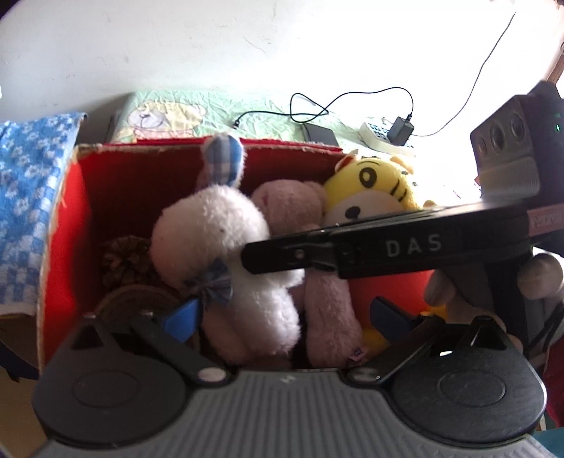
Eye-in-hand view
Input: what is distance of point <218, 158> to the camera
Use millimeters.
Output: Close to 176 millimeters.
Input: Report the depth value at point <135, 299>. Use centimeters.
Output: It's roughly 16.4 centimeters from the lens.
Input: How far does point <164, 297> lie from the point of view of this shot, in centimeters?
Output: Roughly 16.6 centimeters from the viewpoint.
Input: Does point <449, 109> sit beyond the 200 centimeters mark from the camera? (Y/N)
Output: N
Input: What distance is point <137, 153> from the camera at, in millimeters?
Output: Somewhere near 158 millimeters.
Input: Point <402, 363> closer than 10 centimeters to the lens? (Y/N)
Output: Y
